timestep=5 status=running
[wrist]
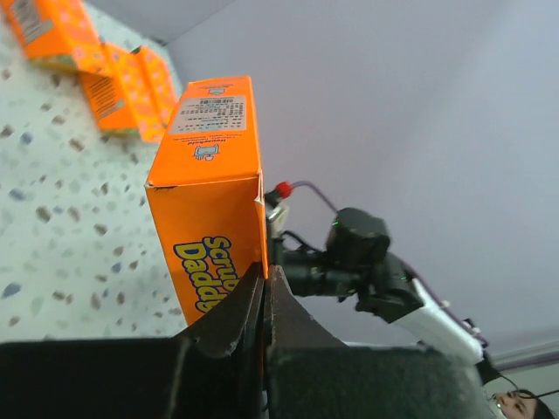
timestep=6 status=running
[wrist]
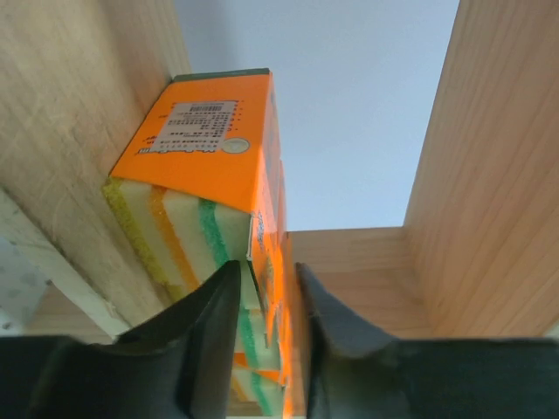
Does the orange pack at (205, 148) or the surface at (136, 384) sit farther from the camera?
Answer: The orange pack at (205, 148) is deeper.
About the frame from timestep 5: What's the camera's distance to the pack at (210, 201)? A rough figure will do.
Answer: Its depth is about 11 cm.
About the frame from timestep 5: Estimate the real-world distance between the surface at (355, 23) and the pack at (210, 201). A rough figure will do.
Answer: 81 cm
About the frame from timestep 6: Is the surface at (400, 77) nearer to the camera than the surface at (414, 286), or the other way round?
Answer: The closer one is the surface at (414, 286).
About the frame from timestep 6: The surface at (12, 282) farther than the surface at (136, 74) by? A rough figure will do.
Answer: Looks like 16 cm.
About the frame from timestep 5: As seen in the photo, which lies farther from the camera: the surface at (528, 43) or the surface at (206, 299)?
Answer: My answer is the surface at (528, 43).
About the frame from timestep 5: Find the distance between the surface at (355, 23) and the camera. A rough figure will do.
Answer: Looks like 78 cm.
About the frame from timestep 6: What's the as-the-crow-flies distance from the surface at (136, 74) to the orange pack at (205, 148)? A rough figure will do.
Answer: Straight line: 6 cm.
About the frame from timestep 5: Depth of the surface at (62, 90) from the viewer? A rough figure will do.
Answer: Roughly 49 cm from the viewpoint.
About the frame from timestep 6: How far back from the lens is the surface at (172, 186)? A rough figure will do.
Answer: The depth is 14 cm.
